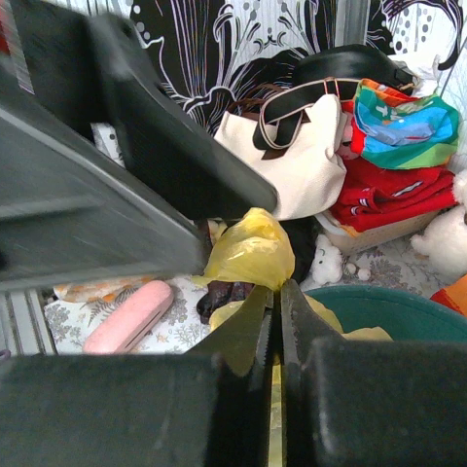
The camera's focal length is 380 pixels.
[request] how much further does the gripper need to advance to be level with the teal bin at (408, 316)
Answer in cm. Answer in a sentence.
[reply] For the fingertips to be even with the teal bin, the arm must advance 6 centimeters.
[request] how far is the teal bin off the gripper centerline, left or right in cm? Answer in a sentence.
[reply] The horizontal offset in the image from the tool tip to the teal bin is 11 centimeters right.
